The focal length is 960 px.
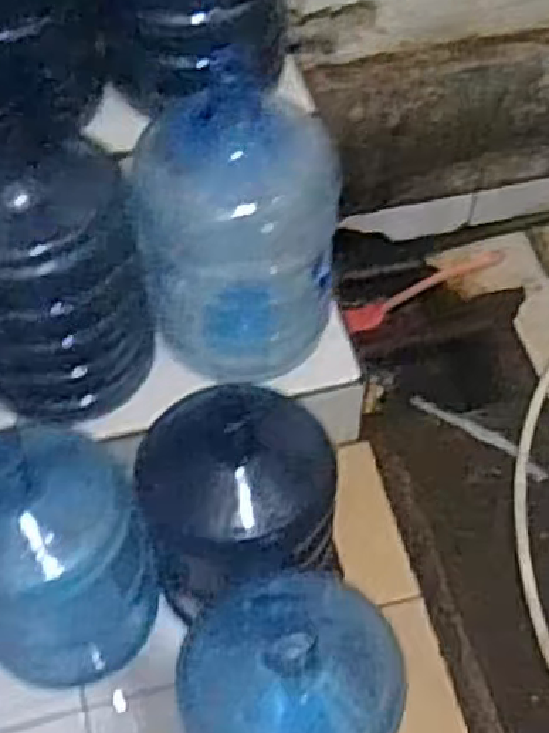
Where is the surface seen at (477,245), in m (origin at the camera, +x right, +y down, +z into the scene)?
(0.403, -0.240, 1.897)

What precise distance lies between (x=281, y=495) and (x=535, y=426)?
24.60 inches

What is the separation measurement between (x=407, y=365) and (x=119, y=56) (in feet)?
2.665

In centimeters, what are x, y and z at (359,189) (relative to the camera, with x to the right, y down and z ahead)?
(16.1, -33.1, 180.7)

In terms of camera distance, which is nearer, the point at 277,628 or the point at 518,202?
the point at 277,628

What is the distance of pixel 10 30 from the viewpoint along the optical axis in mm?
1297

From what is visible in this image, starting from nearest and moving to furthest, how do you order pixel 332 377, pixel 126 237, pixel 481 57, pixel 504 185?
pixel 126 237, pixel 332 377, pixel 481 57, pixel 504 185

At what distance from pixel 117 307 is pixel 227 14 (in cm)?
42.5

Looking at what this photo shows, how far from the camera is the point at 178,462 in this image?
50.26 inches

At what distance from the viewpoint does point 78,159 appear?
128.4cm

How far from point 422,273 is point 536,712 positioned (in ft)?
2.923

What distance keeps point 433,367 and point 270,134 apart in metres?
0.726

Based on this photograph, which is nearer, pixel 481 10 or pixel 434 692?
pixel 434 692

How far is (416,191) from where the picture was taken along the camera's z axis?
6.010 ft

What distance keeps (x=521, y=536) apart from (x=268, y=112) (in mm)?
816

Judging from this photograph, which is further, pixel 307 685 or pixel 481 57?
pixel 481 57

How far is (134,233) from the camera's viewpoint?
51.53 inches

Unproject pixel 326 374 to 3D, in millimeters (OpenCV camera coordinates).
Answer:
(81, 12, 1471)

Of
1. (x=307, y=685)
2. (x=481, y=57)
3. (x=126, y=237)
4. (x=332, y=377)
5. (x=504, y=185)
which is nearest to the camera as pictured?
(x=307, y=685)

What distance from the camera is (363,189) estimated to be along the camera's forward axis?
1809 mm

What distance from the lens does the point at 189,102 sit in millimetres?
1225

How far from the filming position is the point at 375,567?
1509mm

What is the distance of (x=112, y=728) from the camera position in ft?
4.597
